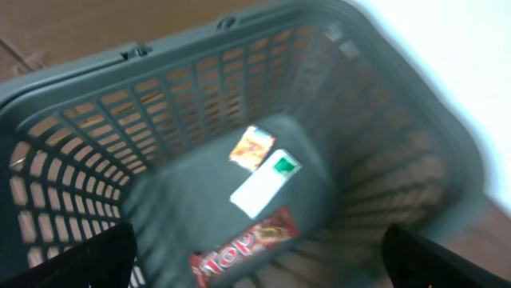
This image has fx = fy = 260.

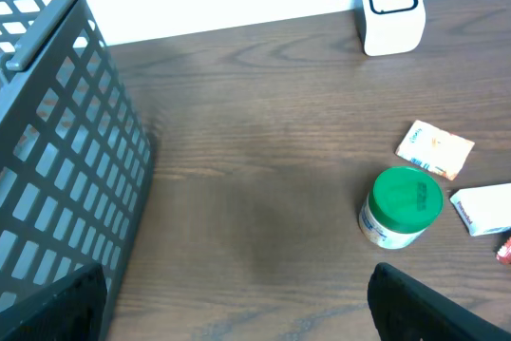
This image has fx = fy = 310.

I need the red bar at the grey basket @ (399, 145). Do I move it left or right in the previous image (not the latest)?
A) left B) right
B)
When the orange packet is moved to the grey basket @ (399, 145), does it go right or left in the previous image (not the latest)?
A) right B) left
A)
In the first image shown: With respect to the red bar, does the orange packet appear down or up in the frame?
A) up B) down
A)
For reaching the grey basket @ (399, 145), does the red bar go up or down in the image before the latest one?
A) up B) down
A)
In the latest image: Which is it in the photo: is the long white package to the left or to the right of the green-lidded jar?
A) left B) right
B)
